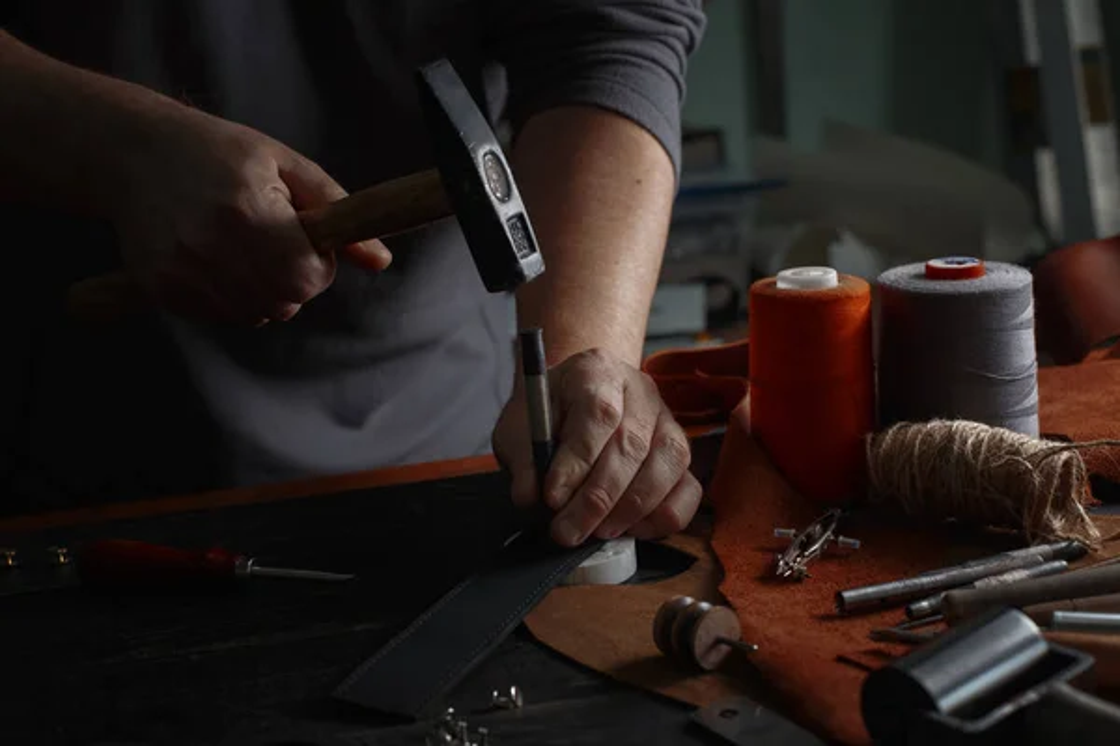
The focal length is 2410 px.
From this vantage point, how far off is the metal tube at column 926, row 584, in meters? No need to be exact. 1.14 meters, roughly.
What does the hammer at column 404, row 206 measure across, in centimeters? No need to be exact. I'd say 11 centimeters.
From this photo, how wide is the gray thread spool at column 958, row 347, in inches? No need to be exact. 4 inches
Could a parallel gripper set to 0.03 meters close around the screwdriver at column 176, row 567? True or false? true
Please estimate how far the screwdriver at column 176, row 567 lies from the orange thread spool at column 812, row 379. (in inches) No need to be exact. Roughly 14 inches in a straight line.
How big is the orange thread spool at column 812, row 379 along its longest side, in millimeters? I'd guess 127 millimeters.
